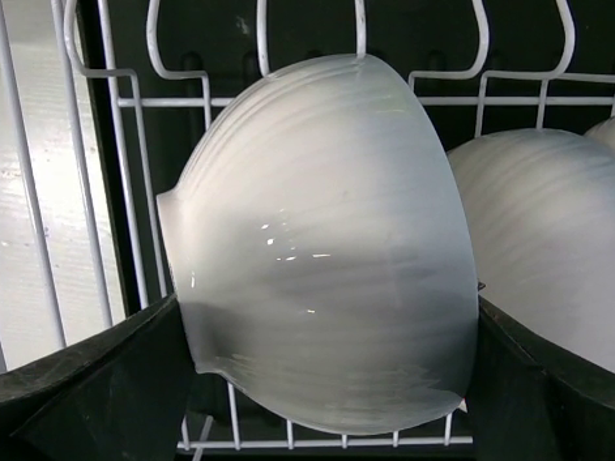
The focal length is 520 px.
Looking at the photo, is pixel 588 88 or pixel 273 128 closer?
pixel 273 128

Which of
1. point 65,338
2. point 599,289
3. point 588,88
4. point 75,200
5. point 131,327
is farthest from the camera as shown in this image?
point 65,338

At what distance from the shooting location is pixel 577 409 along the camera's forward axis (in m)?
0.067

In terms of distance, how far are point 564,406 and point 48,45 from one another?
0.302m

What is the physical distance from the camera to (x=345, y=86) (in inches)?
4.92

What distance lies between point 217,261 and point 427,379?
0.057 m

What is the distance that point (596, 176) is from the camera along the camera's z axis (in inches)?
5.91

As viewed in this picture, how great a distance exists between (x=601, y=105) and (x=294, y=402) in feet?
0.671

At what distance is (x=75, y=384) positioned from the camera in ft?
0.276

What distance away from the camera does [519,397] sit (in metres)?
0.089

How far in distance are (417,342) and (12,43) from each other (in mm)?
280

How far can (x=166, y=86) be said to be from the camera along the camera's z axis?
0.840ft

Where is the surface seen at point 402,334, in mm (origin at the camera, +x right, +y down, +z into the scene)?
(22, 24, 114)

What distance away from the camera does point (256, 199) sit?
12.0 centimetres

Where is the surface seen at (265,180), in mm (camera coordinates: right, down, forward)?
(-10, -11, 120)

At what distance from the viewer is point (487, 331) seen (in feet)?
0.363

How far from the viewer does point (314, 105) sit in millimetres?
122

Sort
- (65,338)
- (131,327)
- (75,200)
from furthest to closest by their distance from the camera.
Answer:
(65,338) > (75,200) > (131,327)

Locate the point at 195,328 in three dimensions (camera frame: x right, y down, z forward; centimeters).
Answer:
(-2.8, 2.4, 12.9)

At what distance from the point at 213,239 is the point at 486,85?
0.179m

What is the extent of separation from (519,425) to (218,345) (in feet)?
0.234

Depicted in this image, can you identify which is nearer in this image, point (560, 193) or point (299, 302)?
point (299, 302)

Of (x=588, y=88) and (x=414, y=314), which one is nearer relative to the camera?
(x=414, y=314)
